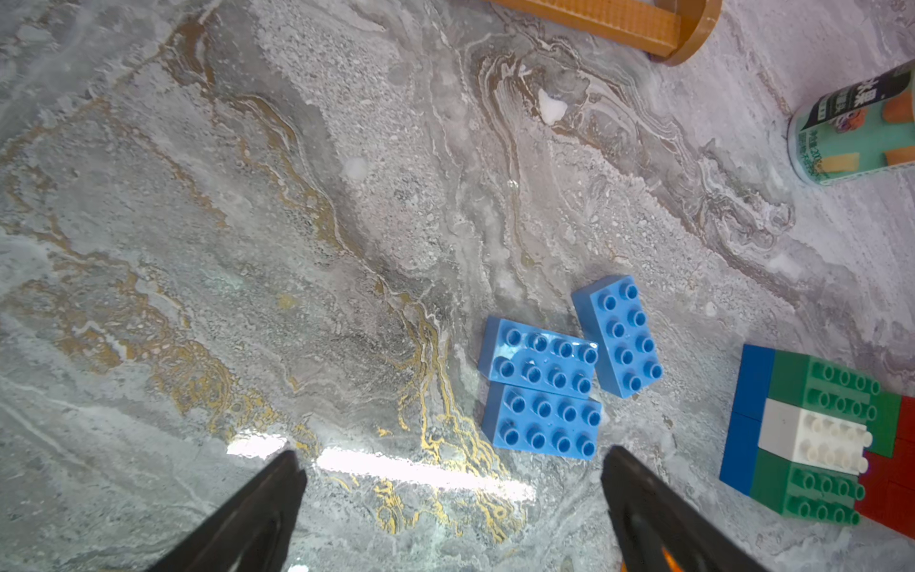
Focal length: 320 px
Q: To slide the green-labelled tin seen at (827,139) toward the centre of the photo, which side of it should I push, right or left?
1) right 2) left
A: 1) right
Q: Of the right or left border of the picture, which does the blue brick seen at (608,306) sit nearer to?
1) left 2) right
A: 2) right
